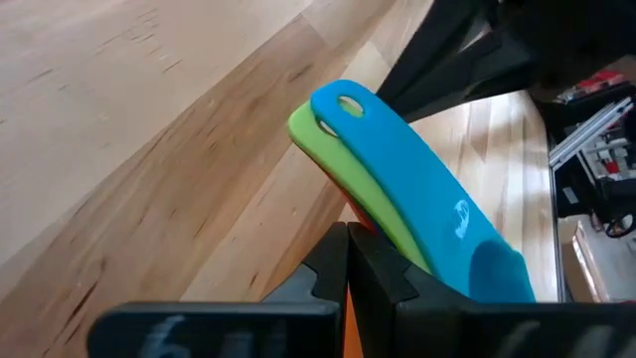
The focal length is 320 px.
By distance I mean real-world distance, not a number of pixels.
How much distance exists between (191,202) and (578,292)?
3089mm

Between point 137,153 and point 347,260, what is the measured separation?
83 mm

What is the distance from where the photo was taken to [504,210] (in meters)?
0.33

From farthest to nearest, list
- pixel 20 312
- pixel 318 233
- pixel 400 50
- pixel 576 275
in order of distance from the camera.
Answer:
pixel 576 275 → pixel 400 50 → pixel 318 233 → pixel 20 312

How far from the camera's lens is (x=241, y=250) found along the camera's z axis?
12.8 centimetres

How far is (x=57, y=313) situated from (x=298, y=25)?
174mm

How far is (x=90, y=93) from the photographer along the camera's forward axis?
0.11 meters

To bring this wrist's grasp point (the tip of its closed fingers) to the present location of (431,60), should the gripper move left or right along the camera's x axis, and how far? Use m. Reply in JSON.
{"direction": "right", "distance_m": 0.031}

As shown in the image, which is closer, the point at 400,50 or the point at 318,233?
the point at 318,233

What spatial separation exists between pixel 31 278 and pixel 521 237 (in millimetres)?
388

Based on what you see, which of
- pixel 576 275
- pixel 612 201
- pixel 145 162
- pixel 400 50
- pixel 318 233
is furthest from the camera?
pixel 576 275

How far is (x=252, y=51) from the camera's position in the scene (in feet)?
0.52

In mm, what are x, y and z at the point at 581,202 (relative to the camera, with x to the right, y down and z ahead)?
(524, 42, 637)

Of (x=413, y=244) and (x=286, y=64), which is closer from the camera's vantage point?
(x=413, y=244)

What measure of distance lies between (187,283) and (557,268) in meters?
0.45

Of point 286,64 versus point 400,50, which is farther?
point 400,50

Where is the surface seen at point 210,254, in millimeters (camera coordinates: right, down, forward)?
(-41, 27, 119)

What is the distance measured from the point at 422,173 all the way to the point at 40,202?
0.378 feet

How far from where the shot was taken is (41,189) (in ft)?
0.30

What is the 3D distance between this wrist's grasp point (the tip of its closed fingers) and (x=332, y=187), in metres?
0.06

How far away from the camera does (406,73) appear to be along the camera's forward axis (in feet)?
0.39

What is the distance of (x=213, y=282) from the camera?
117 mm

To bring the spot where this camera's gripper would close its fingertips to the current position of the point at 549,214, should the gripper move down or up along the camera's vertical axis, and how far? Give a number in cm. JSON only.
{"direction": "down", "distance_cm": 2.5}

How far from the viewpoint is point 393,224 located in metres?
0.09

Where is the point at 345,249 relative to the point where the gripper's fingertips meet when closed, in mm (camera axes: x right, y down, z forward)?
(-4, -2, -27)

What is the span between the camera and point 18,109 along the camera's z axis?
93 mm

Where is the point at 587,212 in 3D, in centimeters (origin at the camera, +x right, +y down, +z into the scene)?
(54.4, 6.2, 64.7)
